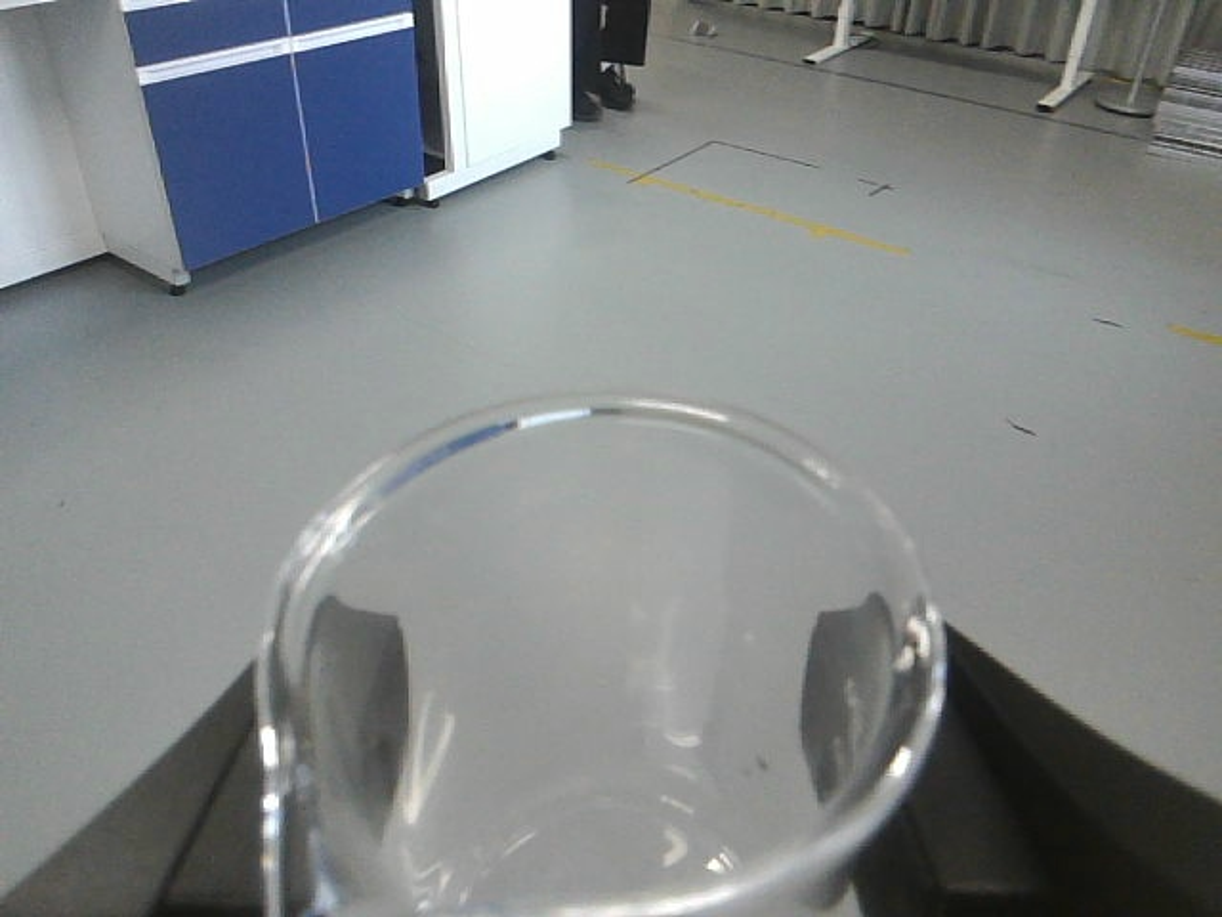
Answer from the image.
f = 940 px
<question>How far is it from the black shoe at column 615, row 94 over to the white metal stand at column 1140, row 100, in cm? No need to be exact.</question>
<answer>223</answer>
